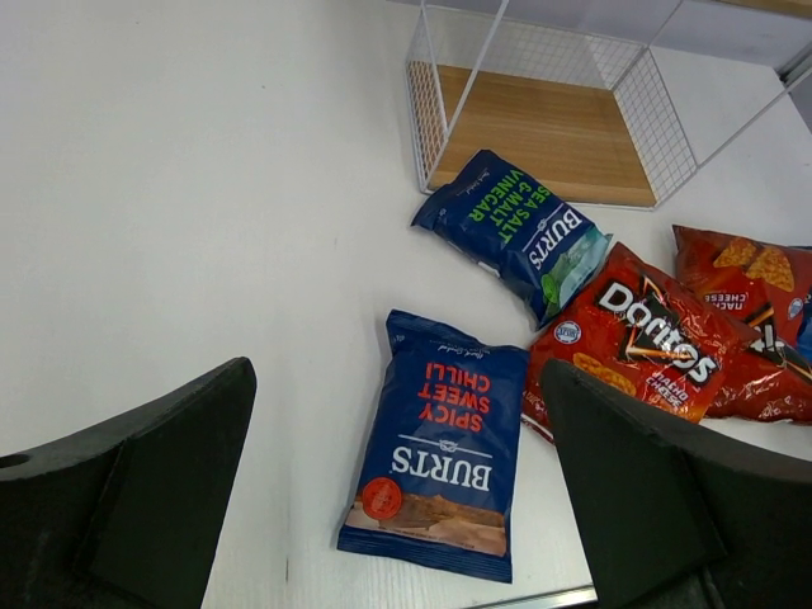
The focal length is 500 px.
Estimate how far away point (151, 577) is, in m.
0.088
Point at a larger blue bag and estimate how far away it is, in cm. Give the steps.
Pixel: (433, 500)
Edges: (423, 564), (469, 337)
Size in the image = √((469 - 423)² + (564 - 337)²) = 232 px
Actual size ≈ 18.3 cm
Depth = focal length · actual size / size in the image = 500 · 18.3 / 232 = 39.4 cm
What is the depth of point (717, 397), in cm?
47.1
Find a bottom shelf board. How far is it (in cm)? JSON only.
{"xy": [562, 132], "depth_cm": 60.7}
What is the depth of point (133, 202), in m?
0.440
